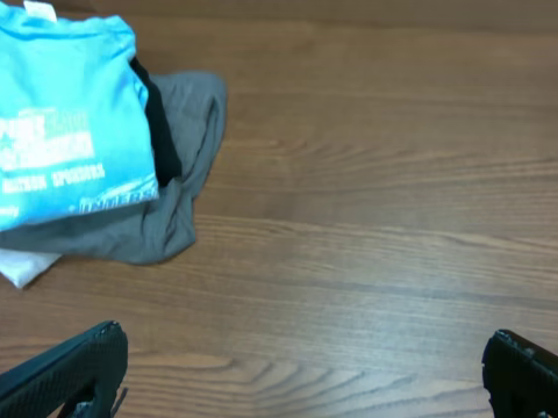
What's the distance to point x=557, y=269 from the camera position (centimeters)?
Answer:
Around 40.1 cm.
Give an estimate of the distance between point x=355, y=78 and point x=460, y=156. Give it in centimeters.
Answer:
Around 19.5 cm.
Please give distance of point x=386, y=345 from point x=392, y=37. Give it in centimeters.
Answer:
Around 47.4 cm.
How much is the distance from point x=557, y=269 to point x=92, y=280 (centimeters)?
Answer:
Around 53.1 cm.
